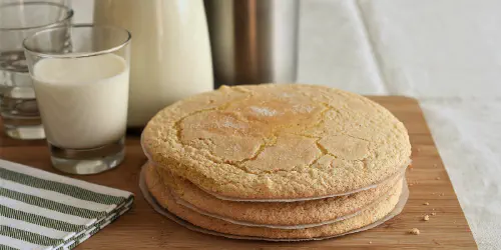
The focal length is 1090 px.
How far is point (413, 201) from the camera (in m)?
0.798
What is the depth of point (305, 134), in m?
0.784
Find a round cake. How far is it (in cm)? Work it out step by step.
Position in the image: (278, 142)
Edges: (141, 140), (410, 146)
Span in pixels = √((410 − 141)² + (146 − 140)²) = 269 px
Physical span ≈ 19.1 cm
Distance from the camera = focal length × physical span ÷ span in pixels = 1090 × 19.1 ÷ 269 = 77.4 cm
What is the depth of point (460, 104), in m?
1.043
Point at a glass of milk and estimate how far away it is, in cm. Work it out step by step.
Position in the image: (81, 94)
Edges: (74, 25), (90, 173)
Span in pixels = √((90 − 74)² + (173 − 25)²) = 149 px
Physical span ≈ 11.1 cm
Distance from the camera = focal length × physical span ÷ span in pixels = 1090 × 11.1 ÷ 149 = 81.2 cm
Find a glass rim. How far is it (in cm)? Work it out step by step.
Position in the image: (77, 53)
Edges: (23, 46), (130, 39)
Span in pixels = √((130 − 23)² + (46 − 39)²) = 107 px
Physical span ≈ 7.9 cm
Distance from the camera = focal length × physical span ÷ span in pixels = 1090 × 7.9 ÷ 107 = 80.5 cm
